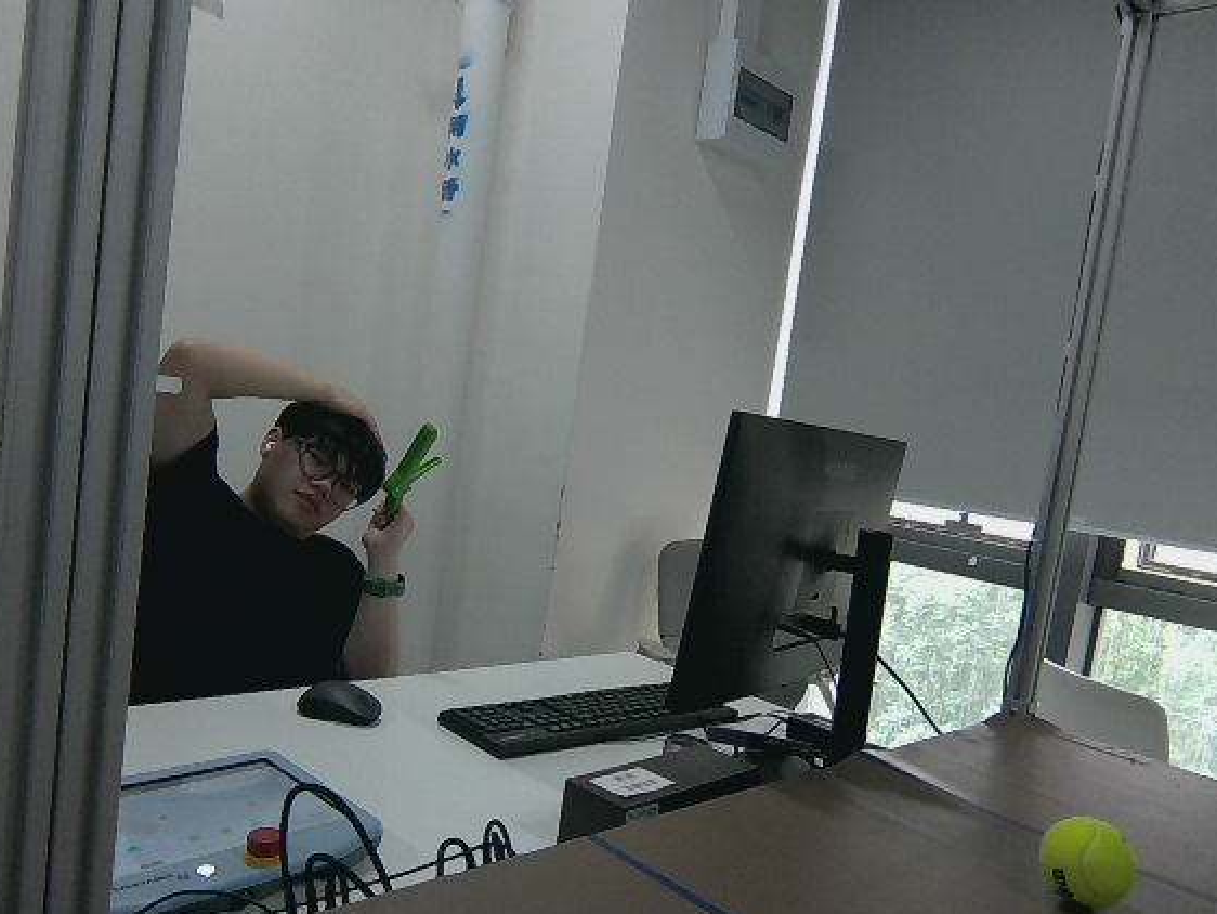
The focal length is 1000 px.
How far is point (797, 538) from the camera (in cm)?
117.1
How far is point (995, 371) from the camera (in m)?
2.62
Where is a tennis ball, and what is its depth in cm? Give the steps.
Position in the image: (1083, 854)
Edge pixels: (1088, 817), (1088, 906)
Span in the image = 906 − 817 = 89 px
True span ≈ 6.5 cm
Depth = focal length × true span ÷ span in the image = 1000 × 6.5 ÷ 89 = 73.0 cm
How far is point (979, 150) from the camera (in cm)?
263.9
